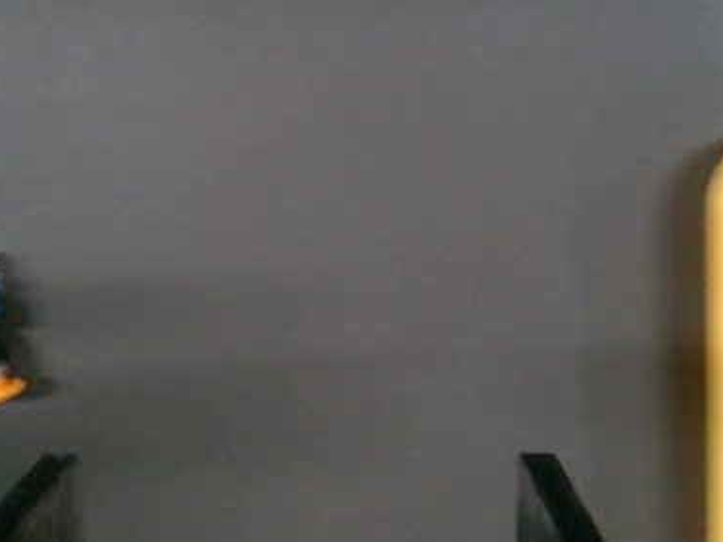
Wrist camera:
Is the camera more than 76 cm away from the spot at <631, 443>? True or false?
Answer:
false
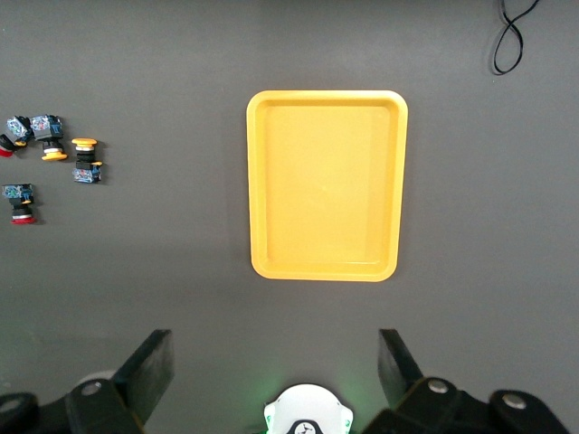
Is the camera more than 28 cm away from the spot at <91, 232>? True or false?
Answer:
true
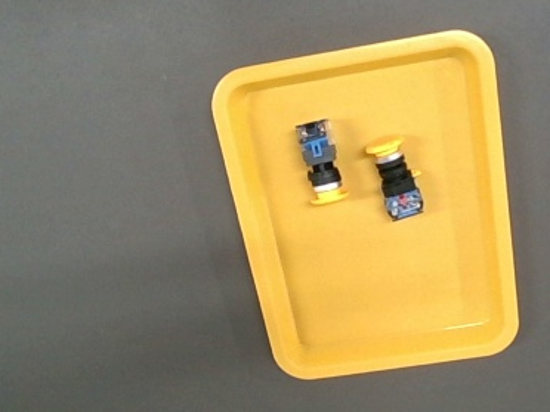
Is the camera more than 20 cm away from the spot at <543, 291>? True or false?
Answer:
true
